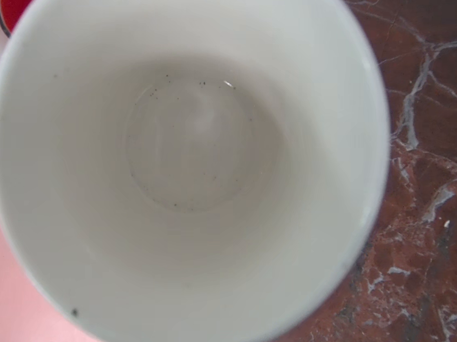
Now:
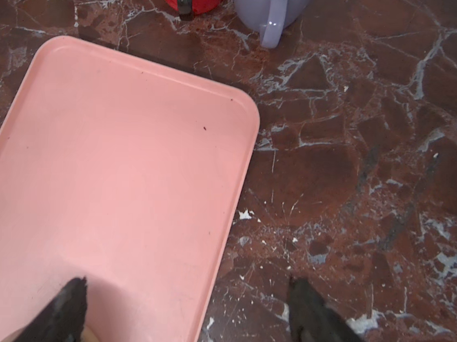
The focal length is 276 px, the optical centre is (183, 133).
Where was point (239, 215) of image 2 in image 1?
out of view
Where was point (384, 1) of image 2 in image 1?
hidden
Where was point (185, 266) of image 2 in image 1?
out of view
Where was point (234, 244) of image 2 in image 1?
out of view
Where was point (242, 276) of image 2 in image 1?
out of view
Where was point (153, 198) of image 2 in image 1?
out of view
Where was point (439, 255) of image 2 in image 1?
out of view
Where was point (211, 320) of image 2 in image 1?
out of view
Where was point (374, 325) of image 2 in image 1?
out of view
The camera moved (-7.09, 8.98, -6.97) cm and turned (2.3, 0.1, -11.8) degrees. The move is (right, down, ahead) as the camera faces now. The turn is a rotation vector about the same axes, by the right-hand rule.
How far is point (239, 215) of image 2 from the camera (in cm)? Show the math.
Match in image 1: out of view, so can't triangulate
Depth by eye ≈ 27.9 cm
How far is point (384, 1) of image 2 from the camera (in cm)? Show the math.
Match in image 1: hidden, so can't triangulate
Depth by eye ≈ 31.0 cm
